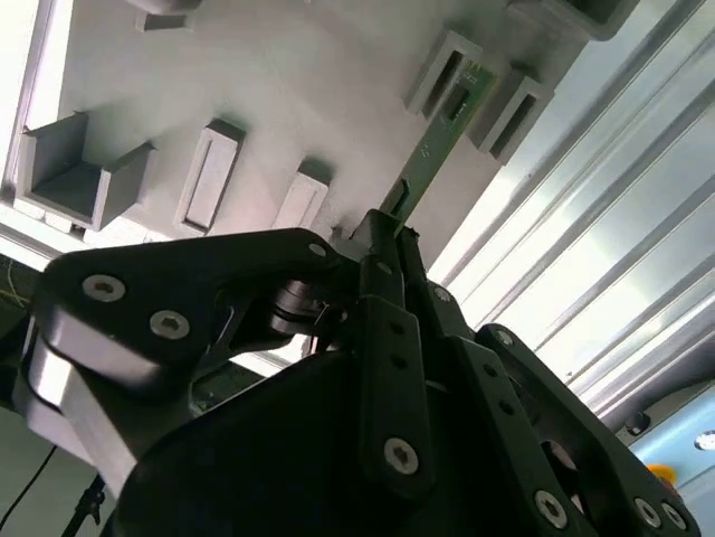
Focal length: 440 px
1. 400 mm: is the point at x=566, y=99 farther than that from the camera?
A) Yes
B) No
B
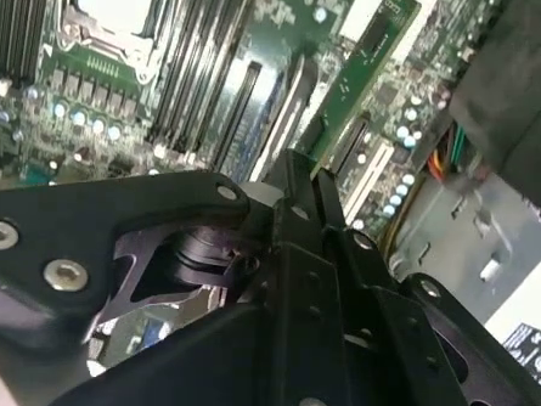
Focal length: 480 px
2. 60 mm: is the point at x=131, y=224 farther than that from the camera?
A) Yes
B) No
A
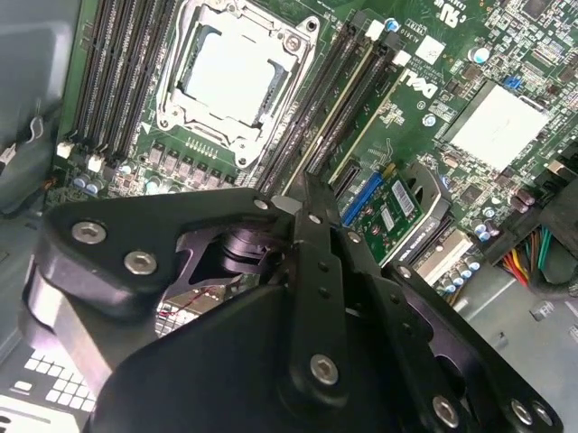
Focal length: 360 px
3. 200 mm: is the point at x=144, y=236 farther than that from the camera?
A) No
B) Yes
A
